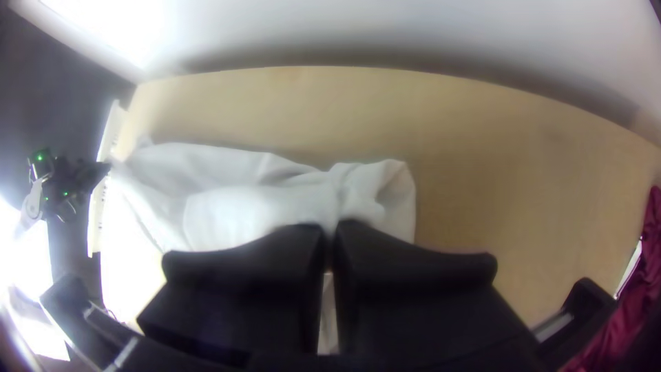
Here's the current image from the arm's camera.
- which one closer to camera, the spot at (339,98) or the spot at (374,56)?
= spot at (339,98)
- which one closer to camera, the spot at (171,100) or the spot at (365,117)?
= spot at (365,117)
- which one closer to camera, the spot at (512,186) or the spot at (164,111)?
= spot at (512,186)
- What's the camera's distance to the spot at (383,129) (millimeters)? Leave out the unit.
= 211
